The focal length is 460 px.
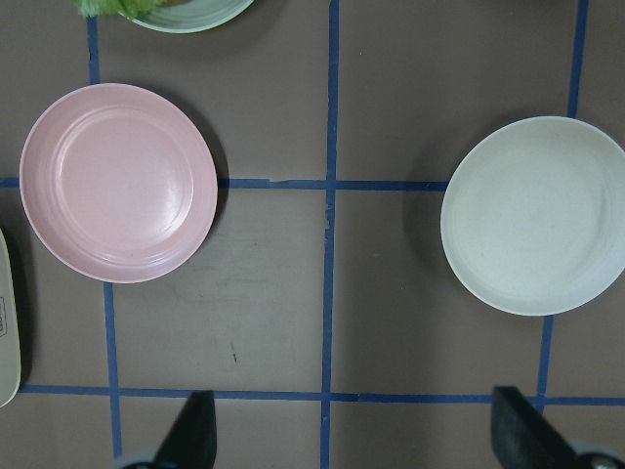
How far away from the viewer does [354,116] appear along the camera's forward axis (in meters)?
0.47

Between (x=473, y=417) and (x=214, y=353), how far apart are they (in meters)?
0.31

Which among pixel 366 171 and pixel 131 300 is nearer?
pixel 366 171

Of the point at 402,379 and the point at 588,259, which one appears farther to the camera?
the point at 402,379

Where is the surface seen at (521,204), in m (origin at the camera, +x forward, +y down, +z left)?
(0.475, -0.030, -0.209)

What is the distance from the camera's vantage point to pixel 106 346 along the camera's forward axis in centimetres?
53.0

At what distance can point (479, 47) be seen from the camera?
450 mm

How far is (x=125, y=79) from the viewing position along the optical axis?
0.47 m

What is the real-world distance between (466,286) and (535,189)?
123 mm

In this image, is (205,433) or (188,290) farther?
(188,290)

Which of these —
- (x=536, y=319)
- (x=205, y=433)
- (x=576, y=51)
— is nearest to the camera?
(x=205, y=433)

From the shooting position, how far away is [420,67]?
1.496 ft

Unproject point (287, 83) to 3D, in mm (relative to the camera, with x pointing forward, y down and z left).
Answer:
(462, -152, 34)

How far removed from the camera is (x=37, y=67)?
0.47 metres

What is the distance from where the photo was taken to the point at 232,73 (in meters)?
0.46

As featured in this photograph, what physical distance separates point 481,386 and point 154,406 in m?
0.39

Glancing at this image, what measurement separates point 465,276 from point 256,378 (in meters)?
0.27

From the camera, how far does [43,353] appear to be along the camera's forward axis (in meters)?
0.53

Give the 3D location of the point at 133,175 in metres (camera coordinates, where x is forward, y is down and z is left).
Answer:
(0.484, -0.061, 0.199)

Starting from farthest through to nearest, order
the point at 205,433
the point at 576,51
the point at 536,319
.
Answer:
1. the point at 536,319
2. the point at 576,51
3. the point at 205,433

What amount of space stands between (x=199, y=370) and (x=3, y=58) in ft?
1.28

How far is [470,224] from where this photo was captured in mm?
479

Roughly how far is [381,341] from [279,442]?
17.8cm
